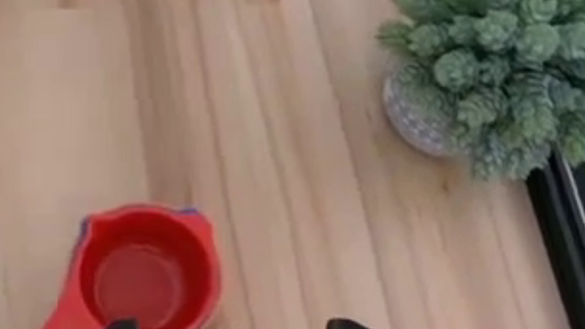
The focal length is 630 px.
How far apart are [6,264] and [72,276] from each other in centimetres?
7.4

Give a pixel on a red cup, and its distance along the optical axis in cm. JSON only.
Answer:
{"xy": [145, 285], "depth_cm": 36.7}

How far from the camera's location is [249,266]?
0.406m

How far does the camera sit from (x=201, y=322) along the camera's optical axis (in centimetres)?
32.7

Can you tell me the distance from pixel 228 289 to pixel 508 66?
0.209 m

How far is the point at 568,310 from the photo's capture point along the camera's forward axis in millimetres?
468

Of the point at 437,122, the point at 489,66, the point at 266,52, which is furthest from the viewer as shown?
the point at 266,52

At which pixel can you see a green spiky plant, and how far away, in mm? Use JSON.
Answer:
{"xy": [526, 41], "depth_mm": 358}

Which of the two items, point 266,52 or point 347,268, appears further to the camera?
point 266,52

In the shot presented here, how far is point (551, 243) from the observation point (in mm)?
481

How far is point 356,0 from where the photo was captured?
20.17 inches

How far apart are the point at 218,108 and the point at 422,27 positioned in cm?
14.1

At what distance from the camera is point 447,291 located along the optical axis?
0.446m

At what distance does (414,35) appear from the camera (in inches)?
15.40

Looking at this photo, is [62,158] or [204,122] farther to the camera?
[204,122]

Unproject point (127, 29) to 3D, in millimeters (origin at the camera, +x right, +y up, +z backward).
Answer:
(-118, 96, -441)

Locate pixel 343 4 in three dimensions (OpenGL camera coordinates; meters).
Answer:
(0.036, 0.121, -0.506)

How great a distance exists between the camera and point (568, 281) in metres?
0.468

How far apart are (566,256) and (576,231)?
0.020 m
